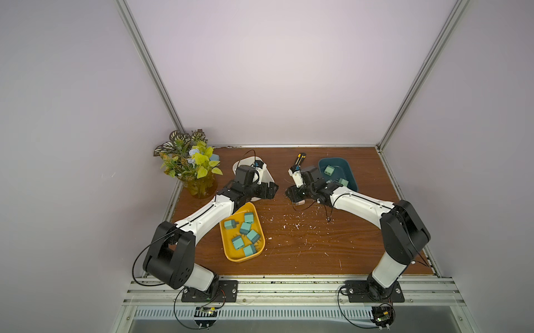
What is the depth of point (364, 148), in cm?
123.8
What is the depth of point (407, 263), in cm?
46.4
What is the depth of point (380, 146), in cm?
123.7
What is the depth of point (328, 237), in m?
0.879
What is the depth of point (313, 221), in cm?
92.6
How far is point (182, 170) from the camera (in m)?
0.895
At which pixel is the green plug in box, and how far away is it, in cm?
(329, 169), 108.7 cm
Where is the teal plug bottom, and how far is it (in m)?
(253, 236), 0.854 m
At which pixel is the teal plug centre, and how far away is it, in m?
(245, 227), 0.887 m
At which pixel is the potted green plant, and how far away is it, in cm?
(189, 158), 84.9 cm
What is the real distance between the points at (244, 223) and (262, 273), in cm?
21.2
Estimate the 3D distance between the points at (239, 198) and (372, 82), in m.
0.857
